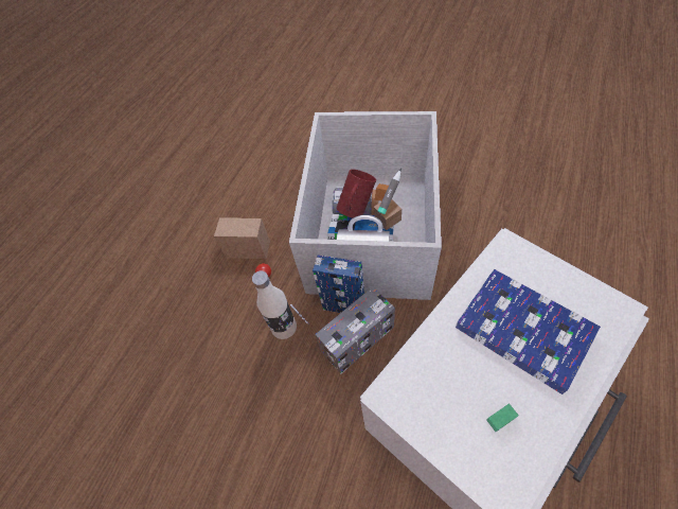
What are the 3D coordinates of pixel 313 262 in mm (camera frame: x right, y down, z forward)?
(-56, 17, 900)

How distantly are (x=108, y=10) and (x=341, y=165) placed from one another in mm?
1563

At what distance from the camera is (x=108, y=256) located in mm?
1146

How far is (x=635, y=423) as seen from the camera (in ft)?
2.654

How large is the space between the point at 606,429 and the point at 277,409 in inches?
23.44

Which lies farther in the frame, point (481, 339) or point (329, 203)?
point (329, 203)

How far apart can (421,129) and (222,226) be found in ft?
1.811

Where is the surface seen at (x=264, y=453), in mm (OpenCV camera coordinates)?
(-149, 397, 838)

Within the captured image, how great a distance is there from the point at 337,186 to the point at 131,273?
0.604 m

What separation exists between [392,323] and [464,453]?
0.360m

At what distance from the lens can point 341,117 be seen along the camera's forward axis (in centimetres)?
105.1

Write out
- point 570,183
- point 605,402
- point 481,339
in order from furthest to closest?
point 570,183 → point 605,402 → point 481,339

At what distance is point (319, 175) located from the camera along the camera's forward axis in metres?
1.094

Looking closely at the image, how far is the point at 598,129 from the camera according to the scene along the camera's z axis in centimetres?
124.4

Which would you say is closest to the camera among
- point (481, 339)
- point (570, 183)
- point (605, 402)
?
point (481, 339)

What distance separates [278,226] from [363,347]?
43.2cm

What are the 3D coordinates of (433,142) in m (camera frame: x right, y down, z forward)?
(0.218, -0.257, 0.964)

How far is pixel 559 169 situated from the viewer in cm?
117.4

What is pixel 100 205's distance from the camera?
125.4 centimetres

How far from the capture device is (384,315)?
86.7cm

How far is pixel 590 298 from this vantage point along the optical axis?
28.36 inches

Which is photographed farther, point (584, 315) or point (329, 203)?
point (329, 203)
